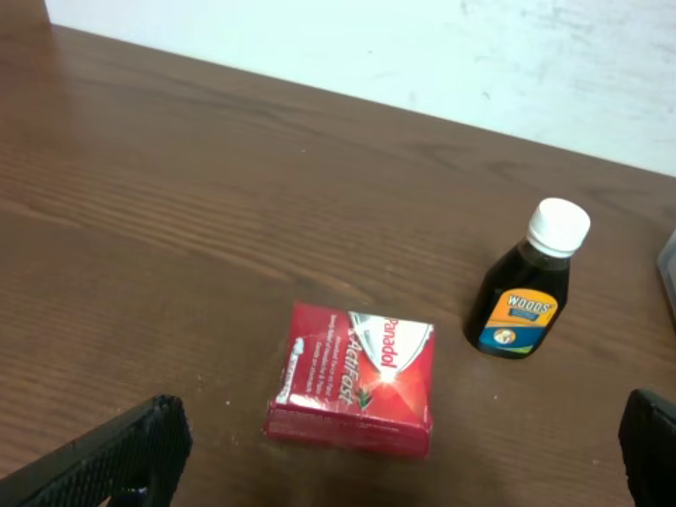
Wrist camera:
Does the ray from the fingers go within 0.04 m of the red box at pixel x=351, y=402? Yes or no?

no

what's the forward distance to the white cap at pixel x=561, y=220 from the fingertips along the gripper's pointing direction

around 0.16 m

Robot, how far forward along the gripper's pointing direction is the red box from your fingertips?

around 0.10 m

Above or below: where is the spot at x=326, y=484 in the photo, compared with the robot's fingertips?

below

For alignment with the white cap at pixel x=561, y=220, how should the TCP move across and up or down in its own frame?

0.09 m to the right, 0.02 m down

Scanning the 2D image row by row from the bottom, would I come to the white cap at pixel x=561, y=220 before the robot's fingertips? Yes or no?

no

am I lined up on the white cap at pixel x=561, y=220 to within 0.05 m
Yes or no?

no

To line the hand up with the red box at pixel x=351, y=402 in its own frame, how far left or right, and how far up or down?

0.02 m to the left, 0.10 m down

